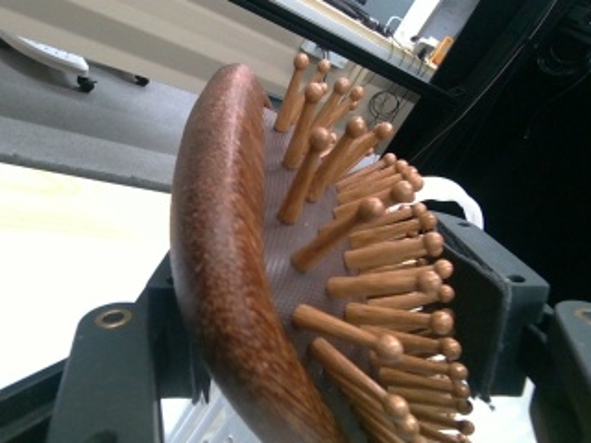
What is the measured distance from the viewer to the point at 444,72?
123.4cm

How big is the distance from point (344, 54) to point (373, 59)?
9.7 cm

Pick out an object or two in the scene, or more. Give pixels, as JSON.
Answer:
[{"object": "hairbrush", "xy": [261, 277]}]

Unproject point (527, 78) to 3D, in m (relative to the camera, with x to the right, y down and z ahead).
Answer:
(0.708, -0.438, 1.240)

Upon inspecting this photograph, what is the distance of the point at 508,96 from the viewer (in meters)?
1.257

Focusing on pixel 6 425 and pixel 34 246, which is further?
pixel 34 246

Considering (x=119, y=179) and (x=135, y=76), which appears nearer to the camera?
(x=119, y=179)

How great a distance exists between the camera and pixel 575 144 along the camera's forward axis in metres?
1.200

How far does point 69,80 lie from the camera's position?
1613mm

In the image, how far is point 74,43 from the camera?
109.5 cm

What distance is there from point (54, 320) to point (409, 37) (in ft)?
5.681

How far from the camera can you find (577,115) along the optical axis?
1205 mm

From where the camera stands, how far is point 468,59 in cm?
122.2

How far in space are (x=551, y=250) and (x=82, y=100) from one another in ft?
5.687

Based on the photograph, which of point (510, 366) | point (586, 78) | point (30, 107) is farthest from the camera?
point (30, 107)

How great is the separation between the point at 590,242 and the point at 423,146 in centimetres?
54.6

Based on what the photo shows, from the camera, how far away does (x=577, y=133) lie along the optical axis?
1.200 metres

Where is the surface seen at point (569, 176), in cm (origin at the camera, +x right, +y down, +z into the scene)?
(81.1, -13.4, 120.2)
